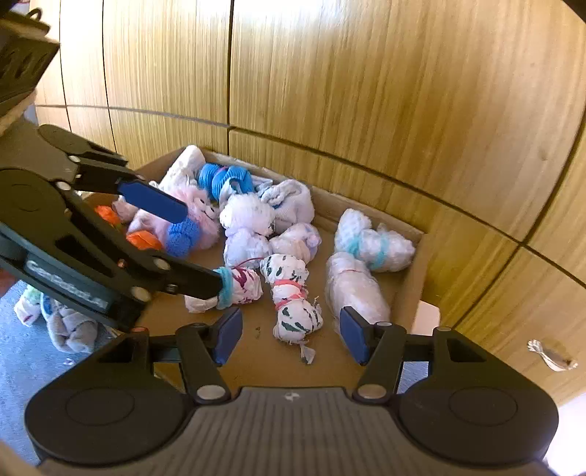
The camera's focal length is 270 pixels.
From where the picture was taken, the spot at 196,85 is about 249 mm away.
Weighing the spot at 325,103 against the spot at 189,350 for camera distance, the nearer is the spot at 189,350.
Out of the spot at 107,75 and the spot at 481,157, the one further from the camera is the spot at 107,75.
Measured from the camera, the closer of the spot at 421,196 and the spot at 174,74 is the spot at 421,196.
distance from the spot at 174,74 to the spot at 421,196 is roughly 302 mm
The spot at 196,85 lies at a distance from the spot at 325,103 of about 157 mm.
